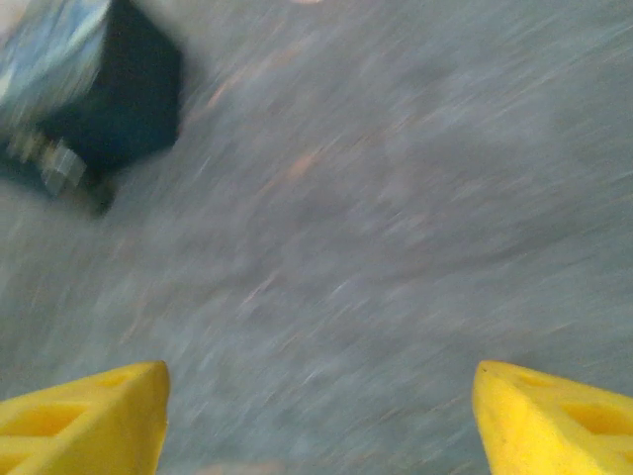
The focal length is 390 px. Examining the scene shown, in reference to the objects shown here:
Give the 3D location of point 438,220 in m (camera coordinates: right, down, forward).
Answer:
(0.059, -0.007, 0.193)

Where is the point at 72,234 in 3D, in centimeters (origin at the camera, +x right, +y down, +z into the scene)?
(-20.8, 0.0, 32.2)

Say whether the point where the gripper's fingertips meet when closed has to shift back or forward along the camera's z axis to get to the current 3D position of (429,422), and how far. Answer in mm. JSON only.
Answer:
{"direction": "forward", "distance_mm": 71}

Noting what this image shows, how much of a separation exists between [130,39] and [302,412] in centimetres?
27.8

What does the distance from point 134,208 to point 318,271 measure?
173 millimetres

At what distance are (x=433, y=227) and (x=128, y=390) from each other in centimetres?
15.4

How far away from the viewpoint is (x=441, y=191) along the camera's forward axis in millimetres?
198

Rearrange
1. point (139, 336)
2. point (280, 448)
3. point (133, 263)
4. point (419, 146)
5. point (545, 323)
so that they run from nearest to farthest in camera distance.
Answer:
point (545, 323) → point (280, 448) → point (419, 146) → point (139, 336) → point (133, 263)

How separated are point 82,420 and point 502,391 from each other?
80 millimetres

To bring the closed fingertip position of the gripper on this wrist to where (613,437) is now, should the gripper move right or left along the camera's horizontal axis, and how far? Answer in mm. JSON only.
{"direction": "right", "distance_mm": 45}

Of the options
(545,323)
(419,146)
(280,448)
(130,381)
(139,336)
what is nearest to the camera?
(130,381)

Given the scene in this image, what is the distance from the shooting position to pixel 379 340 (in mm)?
185

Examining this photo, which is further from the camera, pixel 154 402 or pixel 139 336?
pixel 139 336

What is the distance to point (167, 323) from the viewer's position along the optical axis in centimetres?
24.4

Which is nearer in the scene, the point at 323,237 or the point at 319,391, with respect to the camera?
the point at 319,391

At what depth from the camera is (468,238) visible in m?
0.183

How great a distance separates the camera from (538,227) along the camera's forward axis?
172mm

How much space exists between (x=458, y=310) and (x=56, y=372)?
10.87 inches

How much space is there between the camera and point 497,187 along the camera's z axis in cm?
18.6

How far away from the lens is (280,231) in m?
0.232

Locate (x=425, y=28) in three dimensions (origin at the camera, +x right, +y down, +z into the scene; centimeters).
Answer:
(6.5, -12.8, 23.8)

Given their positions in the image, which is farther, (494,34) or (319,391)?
(494,34)

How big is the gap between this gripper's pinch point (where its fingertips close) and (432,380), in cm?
9.5

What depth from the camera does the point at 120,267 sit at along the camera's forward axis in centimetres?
28.2

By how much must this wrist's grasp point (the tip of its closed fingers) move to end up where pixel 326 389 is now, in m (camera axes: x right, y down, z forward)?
(0.003, 0.040, 0.094)

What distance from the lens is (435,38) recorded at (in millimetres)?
233

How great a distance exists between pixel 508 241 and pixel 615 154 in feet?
0.194
